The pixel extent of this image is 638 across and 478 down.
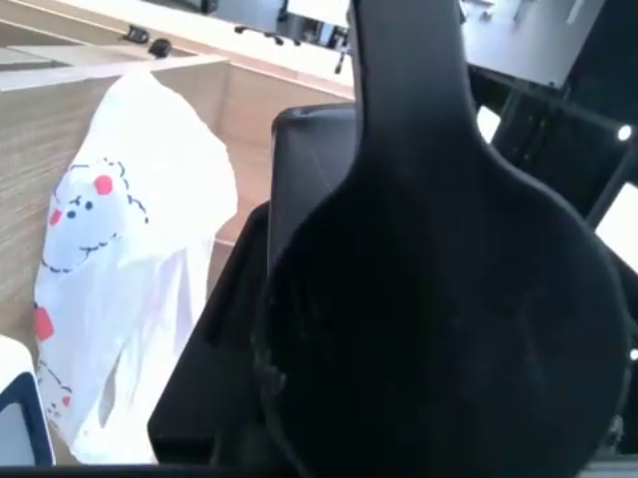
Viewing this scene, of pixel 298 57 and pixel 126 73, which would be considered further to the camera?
pixel 298 57

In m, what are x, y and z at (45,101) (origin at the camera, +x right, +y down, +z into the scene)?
(-0.187, -0.094, 0.290)

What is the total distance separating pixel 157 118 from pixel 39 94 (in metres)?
0.078

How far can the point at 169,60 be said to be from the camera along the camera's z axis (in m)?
0.521

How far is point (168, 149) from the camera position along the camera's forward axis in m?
0.311

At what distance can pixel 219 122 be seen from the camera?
2.500ft

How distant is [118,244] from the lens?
29.6cm

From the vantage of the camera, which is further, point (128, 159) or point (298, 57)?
point (298, 57)

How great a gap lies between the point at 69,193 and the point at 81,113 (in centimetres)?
7.0

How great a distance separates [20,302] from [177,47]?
0.536 metres

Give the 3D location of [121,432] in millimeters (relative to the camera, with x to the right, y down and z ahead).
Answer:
(-195, 191, 422)

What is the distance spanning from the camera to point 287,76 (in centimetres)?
73.6

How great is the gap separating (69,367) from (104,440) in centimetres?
12.7

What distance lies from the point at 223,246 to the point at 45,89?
51.3 cm

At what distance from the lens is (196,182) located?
33.9cm

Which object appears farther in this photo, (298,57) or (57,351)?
(298,57)

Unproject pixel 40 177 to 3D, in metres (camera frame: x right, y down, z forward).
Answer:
(-0.203, -0.045, 0.309)

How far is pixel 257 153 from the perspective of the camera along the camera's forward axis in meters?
0.775

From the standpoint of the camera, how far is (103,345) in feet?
1.043

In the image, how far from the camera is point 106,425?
41.7 cm

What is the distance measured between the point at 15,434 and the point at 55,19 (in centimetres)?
71.5
